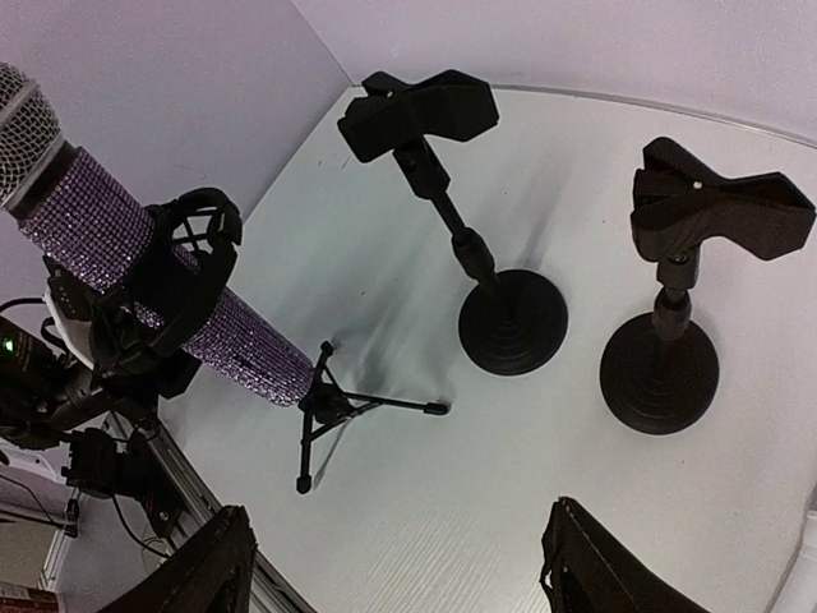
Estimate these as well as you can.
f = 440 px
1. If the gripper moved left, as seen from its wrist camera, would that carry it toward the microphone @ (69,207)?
yes
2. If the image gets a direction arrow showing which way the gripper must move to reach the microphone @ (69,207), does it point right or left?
left
